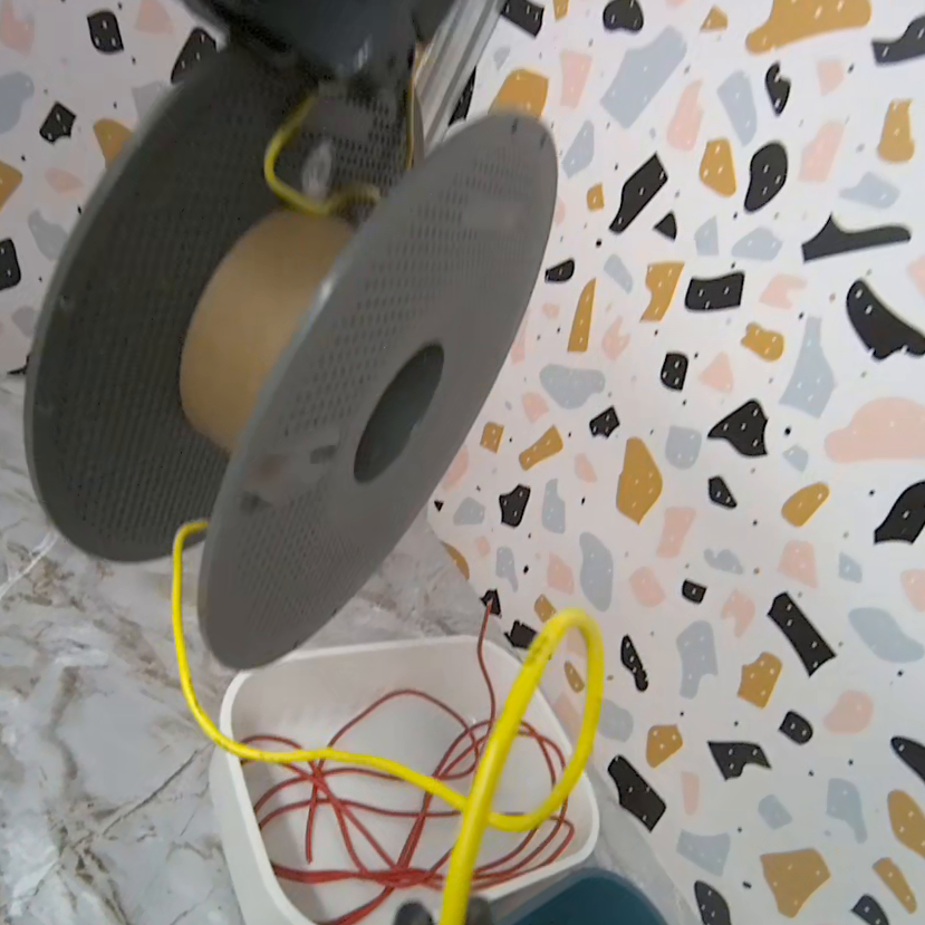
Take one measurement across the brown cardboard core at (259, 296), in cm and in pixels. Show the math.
Physical size ≈ 7.4 cm
Endpoints: (190, 422), (305, 214)
Size in the image = √((305 − 190)² + (422 − 214)²) = 238 px
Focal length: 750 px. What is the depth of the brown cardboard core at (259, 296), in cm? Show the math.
Distance from the camera = focal length × physical size / size in the image = 750 × 7.4 / 238 = 23.3 cm
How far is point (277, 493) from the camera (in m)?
0.206
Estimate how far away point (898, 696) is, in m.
0.490
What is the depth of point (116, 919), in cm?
38.0
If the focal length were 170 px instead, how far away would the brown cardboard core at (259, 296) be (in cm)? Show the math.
Distance from the camera = focal length × physical size / size in the image = 170 × 7.4 / 238 = 5.3 cm
